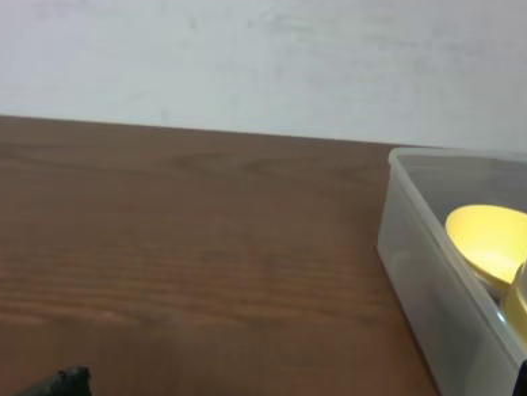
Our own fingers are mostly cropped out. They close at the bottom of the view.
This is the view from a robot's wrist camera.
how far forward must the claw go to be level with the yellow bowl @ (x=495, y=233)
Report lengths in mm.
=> 272 mm
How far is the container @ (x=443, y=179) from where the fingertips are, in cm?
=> 33.5 cm
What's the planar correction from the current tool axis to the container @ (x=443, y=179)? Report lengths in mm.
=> 133 mm to the right, then 60 mm down
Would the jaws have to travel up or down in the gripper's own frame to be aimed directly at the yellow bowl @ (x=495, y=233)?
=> down
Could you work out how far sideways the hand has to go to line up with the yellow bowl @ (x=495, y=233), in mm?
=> 175 mm to the right
